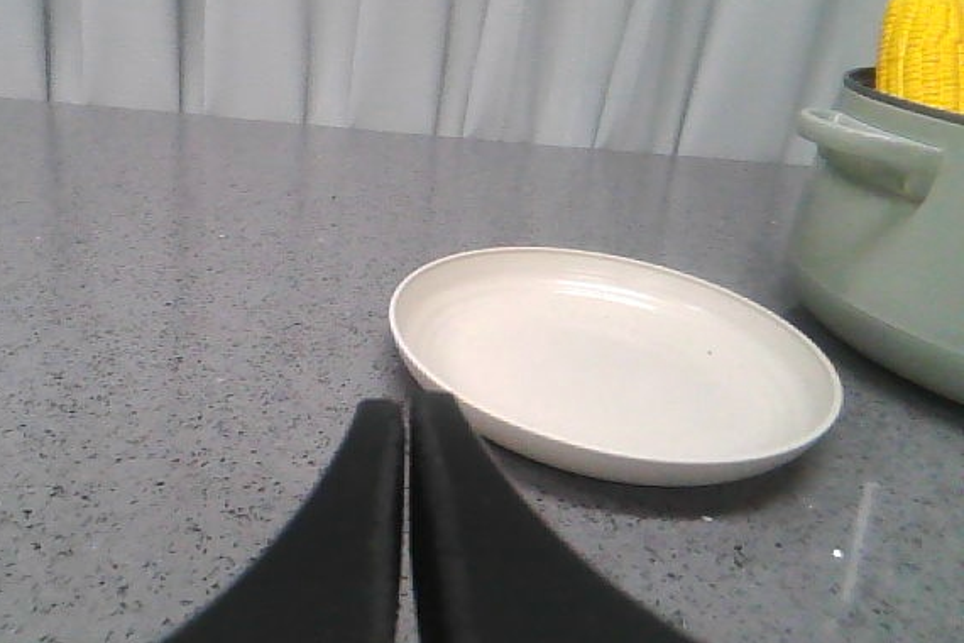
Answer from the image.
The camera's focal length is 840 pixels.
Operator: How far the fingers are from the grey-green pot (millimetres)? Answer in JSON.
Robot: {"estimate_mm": 354}
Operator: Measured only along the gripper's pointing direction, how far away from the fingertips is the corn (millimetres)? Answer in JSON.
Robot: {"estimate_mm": 337}
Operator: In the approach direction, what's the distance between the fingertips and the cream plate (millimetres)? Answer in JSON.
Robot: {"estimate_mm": 242}
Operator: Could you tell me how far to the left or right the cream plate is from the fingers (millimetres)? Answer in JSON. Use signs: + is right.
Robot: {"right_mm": 98}
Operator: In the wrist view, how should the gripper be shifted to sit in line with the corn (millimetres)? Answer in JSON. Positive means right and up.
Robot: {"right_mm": 273, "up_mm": 2}
